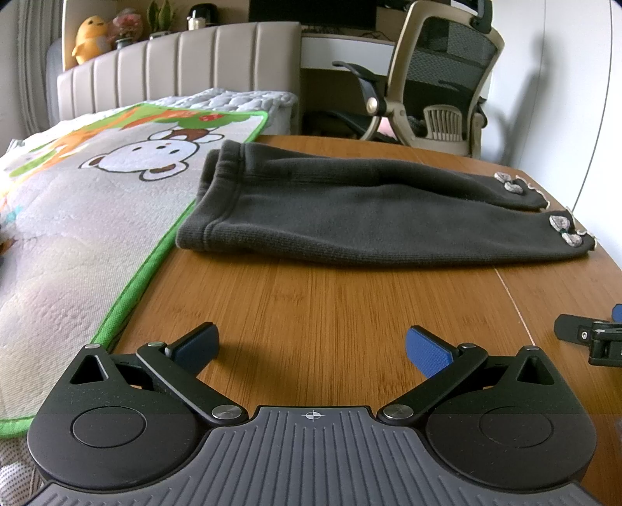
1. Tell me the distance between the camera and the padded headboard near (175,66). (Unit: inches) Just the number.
40.5
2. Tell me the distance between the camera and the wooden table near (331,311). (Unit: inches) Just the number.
6.9
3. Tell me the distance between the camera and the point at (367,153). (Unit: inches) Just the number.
16.6
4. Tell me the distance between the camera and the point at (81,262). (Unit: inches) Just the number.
7.3
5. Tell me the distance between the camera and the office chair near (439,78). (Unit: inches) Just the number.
29.7
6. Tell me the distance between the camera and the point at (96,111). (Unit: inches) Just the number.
44.0
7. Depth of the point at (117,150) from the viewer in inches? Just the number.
15.7
